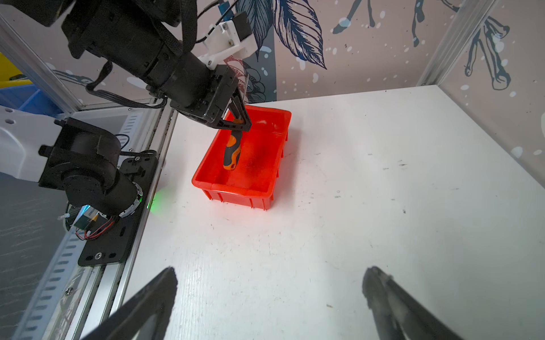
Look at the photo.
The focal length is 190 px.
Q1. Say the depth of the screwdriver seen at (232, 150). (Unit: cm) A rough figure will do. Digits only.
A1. 30

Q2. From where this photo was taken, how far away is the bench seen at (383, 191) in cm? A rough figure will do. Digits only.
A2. 35

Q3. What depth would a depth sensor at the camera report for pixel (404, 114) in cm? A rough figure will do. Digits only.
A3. 46

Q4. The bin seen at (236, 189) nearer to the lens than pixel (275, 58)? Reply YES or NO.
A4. YES.

